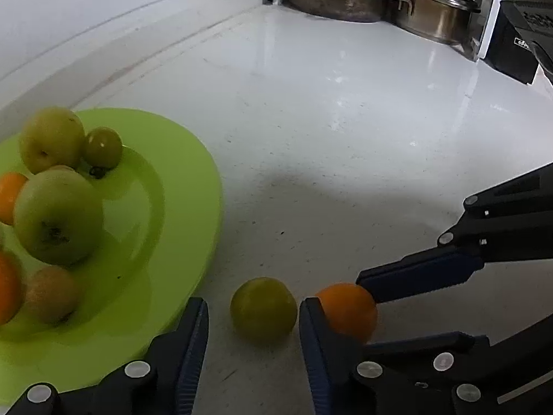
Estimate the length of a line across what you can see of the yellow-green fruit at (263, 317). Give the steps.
True size: about 2.9 cm
Opposite edges: (263, 277), (263, 344)
Size in pixels = 344 - 277 = 67 px
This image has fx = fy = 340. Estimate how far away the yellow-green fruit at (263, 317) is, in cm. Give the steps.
Distance from the camera = focal length * true size / size in pixels = 340 * 2.9 / 67 = 14.7 cm
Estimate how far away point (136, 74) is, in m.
0.327
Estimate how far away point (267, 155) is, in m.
0.236
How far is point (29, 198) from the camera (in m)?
0.134
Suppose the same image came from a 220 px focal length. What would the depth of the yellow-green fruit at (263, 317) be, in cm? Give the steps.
Distance from the camera = focal length * true size / size in pixels = 220 * 2.9 / 67 = 9.5 cm
